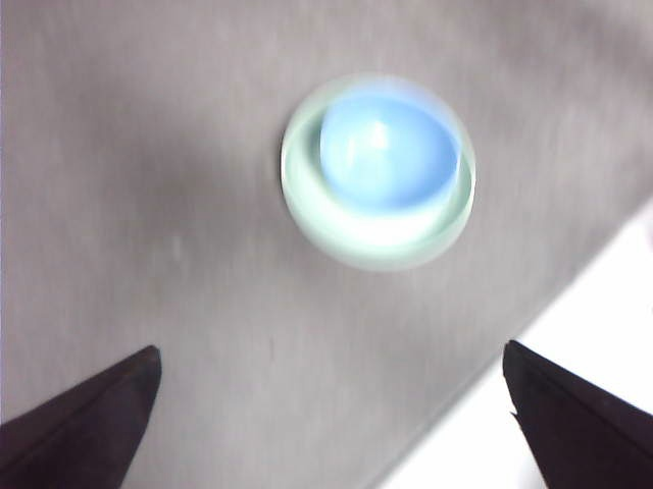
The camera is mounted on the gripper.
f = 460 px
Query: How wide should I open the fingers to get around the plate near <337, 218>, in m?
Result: 0.212 meters.
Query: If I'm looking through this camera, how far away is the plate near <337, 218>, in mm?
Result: 465 millimeters.
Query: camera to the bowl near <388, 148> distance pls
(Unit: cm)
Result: 49.0 centimeters.
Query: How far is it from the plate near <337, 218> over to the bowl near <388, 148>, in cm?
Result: 9.7 centimeters.
